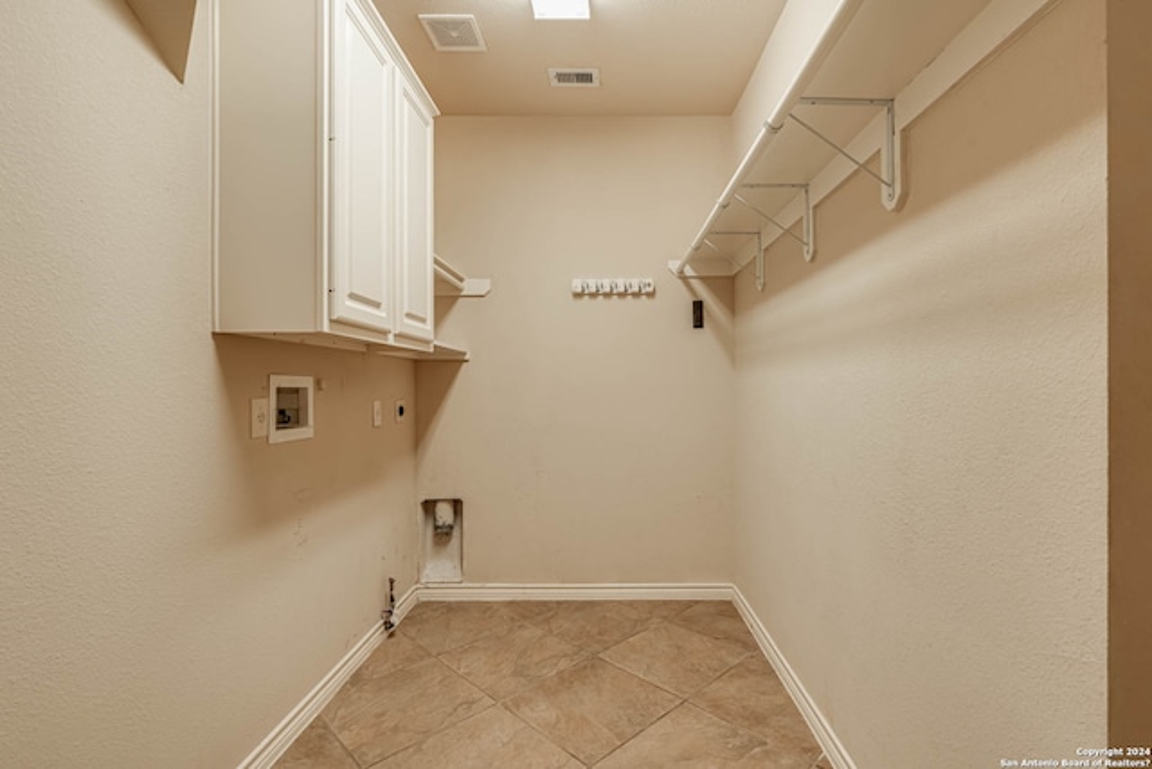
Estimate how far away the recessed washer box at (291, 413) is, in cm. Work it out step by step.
Opposite edges: (290, 375), (290, 441)
True span ≈ 22.3 cm
Apparent span = 441 − 375 = 66 px
Focal length ≈ 480 px
Depth = focal length × true span / apparent span = 480 × 22.3 / 66 = 162.2 cm
